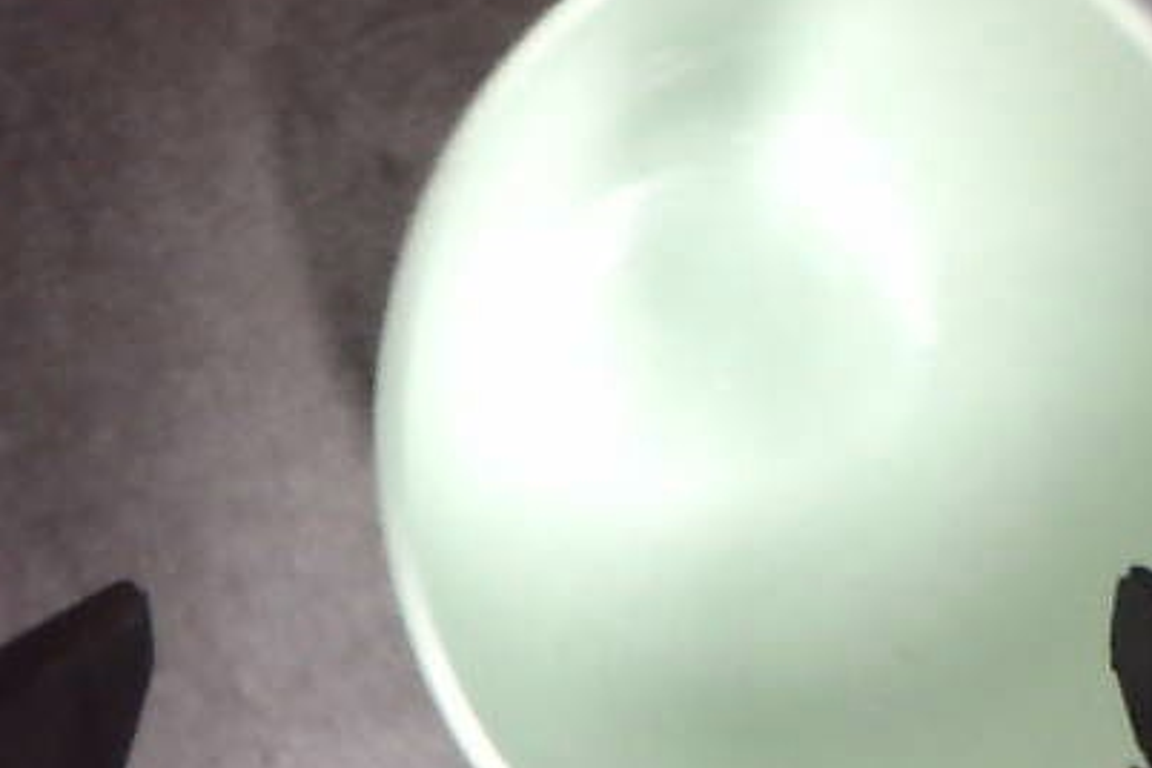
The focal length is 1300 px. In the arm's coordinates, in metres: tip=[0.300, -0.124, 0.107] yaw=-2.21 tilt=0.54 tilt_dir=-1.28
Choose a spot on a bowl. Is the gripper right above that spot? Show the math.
Bowl: pixel (843, 411)
Going straight down, the gripper lands at: (468, 527)
Gap right in the image: about 0.066 m
Gap up in the image: about 0.017 m
Image right, in the arm's axes = (cos(yaw), sin(yaw)) = (cos(-2.21), sin(-2.21)) = (-0.597, -0.803)
Image up, in the arm's axes = (-sin(yaw), cos(yaw)) = (0.803, -0.597)
Move = gap right * image right + gap up * image up = 0.066 * (-0.597, -0.803) + 0.017 * (0.803, -0.597) = (-0.026, -0.063) m
Target = tip + move = (0.300, -0.124) + (-0.026, -0.063) = (0.274, -0.187) m
Distance to move = sqrt((-0.026)^2 + (-0.063)^2) = 0.068 m
Lined up (within 0.02 m)? 0.068 >= 0.02, so no
